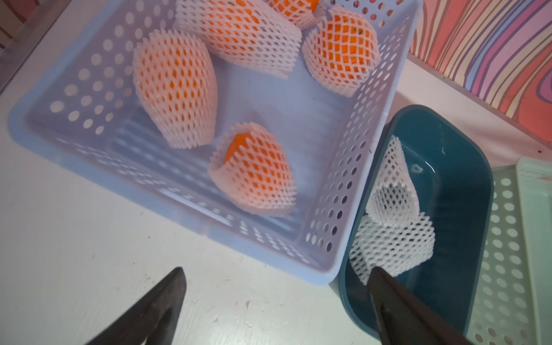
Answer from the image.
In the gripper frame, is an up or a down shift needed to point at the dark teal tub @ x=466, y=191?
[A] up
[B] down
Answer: [B] down
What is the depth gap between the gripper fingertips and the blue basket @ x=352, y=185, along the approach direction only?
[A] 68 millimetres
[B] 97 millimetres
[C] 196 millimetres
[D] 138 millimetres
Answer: [B] 97 millimetres
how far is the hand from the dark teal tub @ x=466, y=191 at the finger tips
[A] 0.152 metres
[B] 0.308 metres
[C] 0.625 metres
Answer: [B] 0.308 metres
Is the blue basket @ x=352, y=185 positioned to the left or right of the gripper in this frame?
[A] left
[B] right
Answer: [B] right
